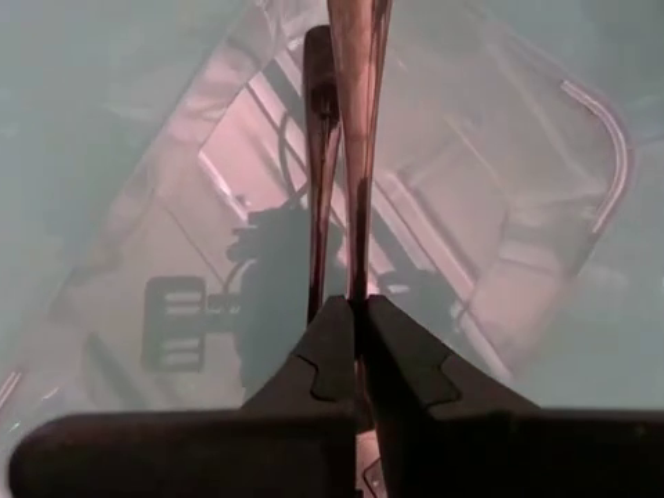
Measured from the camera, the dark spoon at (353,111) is 100 mm away.
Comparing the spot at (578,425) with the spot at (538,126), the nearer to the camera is the spot at (578,425).
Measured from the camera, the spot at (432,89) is 155 mm away.
